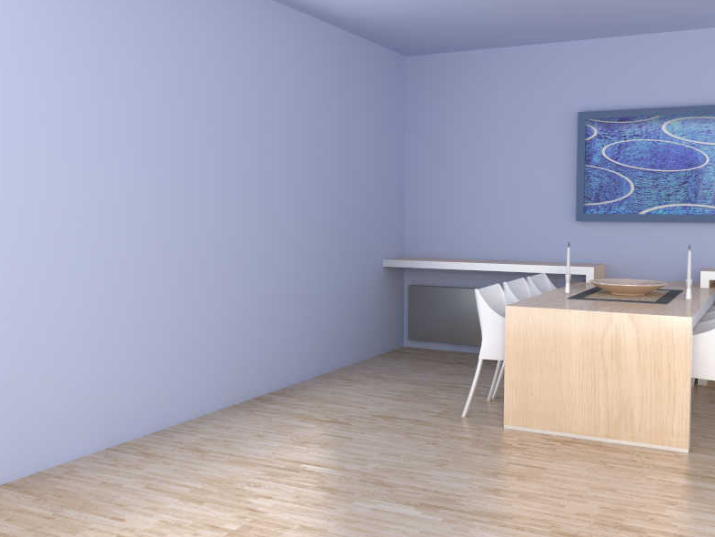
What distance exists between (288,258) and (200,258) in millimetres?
994

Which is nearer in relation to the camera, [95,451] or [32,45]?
[32,45]

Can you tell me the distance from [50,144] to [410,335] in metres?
4.30

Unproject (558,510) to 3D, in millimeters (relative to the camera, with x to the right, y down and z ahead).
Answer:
(852, 1021, 3441)

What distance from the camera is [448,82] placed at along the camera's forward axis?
7240mm

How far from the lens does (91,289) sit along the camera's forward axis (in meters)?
4.13

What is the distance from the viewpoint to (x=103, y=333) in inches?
166

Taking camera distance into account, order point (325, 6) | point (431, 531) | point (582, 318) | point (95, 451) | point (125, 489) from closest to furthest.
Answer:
1. point (431, 531)
2. point (125, 489)
3. point (95, 451)
4. point (582, 318)
5. point (325, 6)

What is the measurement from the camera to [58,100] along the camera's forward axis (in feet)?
12.8

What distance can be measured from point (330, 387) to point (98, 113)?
2.62 m

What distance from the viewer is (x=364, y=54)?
668 cm

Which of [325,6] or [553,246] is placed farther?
[553,246]

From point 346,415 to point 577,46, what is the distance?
3750 mm

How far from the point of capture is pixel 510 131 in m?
7.00

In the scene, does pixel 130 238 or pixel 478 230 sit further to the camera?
pixel 478 230

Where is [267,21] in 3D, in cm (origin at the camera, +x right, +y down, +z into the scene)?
(-61, -167, 542)

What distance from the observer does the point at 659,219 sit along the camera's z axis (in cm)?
641

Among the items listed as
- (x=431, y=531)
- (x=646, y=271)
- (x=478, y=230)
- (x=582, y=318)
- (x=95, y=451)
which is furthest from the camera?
(x=478, y=230)

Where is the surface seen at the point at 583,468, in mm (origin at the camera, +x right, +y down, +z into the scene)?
(1114, 983, 4006)

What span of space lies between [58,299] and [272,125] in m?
2.13

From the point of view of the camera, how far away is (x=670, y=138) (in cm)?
634

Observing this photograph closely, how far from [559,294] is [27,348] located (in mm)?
3303

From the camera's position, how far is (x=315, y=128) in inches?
237
